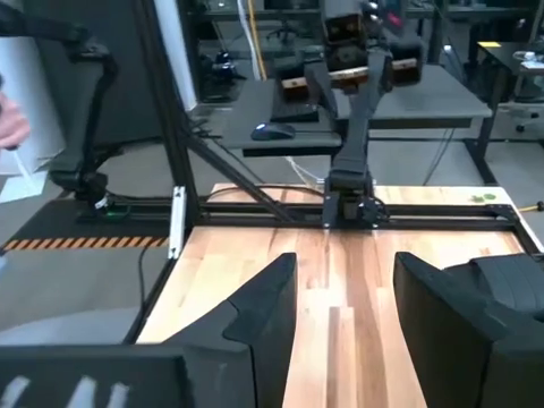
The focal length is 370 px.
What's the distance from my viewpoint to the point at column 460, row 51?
3.39 m

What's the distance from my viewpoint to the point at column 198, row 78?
3.86 m

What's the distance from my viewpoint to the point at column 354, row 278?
0.69 m

